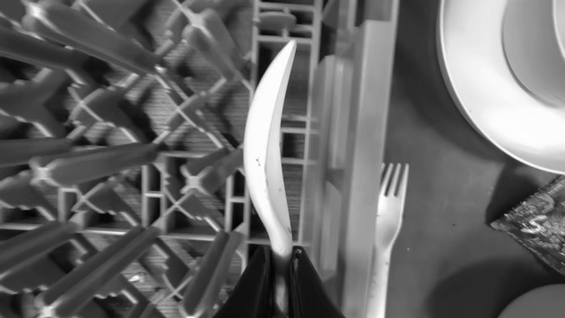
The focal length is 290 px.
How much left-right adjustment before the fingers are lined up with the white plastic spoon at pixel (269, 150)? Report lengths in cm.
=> Around 0.3 centimeters to the left.
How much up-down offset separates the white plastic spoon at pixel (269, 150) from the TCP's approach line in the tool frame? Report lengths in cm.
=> 3.4 centimeters up in the tool frame.
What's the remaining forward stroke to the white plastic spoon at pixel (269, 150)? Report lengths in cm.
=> Approximately 1.4 centimeters.
